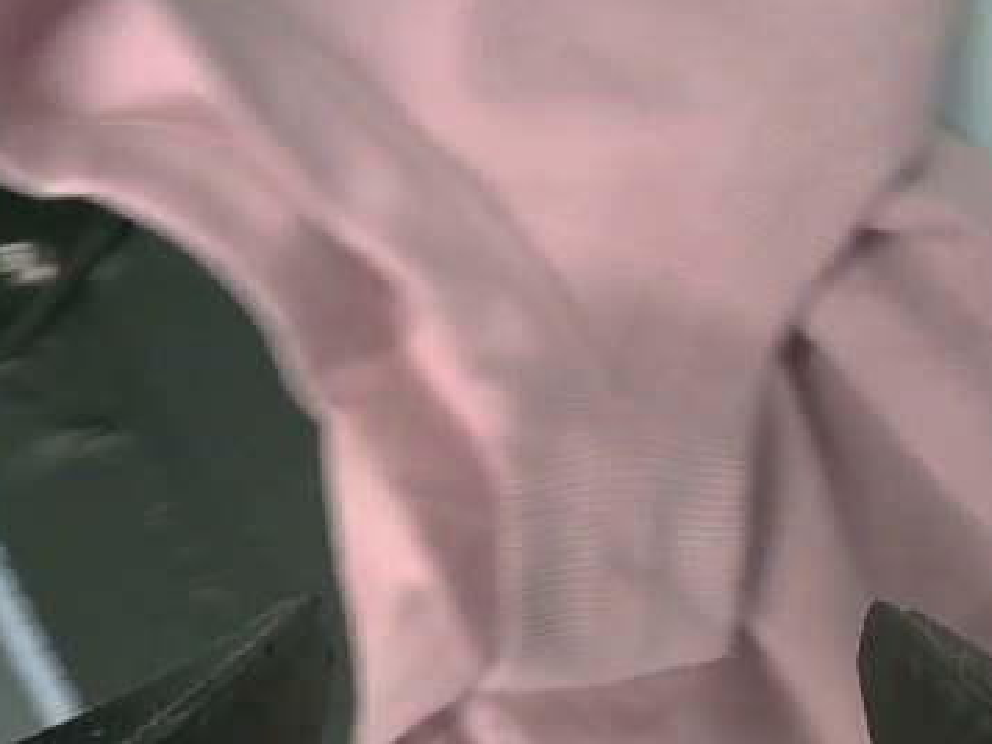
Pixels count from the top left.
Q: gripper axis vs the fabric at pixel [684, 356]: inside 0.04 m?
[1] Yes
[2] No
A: 1
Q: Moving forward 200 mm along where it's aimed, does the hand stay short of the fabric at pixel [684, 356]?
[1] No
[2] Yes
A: 1
